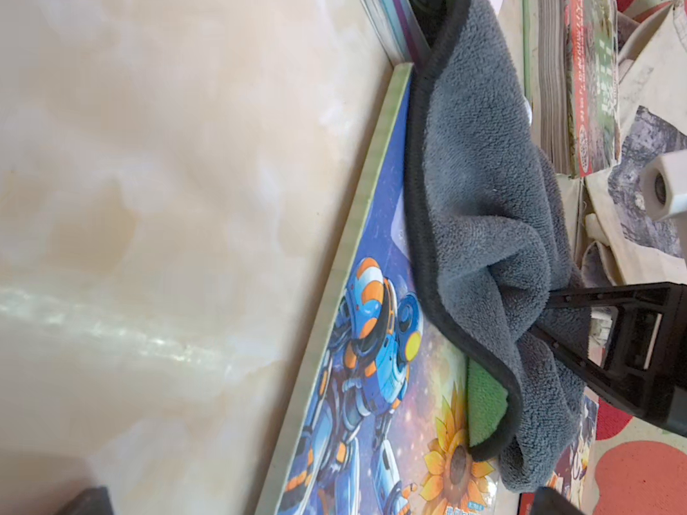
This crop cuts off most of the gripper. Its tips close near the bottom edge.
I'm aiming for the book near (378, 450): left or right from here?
right
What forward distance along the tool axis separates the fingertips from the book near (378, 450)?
~59 mm
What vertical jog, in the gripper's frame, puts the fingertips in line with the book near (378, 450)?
down: 52 mm
